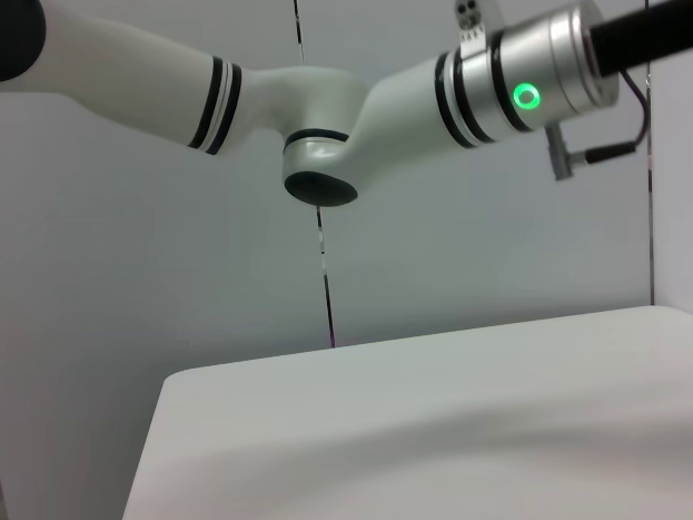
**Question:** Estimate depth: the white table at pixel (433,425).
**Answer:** The range from the camera to the white table at pixel (433,425) is 54.6 cm.

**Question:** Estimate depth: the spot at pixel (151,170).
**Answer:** The range from the camera to the spot at pixel (151,170) is 71.2 cm.

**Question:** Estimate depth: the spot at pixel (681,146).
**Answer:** The range from the camera to the spot at pixel (681,146) is 73.0 cm.

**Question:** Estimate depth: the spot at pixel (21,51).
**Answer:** The range from the camera to the spot at pixel (21,51) is 37.4 cm.

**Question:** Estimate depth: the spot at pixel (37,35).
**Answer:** The range from the camera to the spot at pixel (37,35) is 37.6 cm.

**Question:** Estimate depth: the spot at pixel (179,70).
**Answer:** The range from the camera to the spot at pixel (179,70) is 42.5 cm.

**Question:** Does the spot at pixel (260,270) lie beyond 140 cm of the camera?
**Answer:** No.

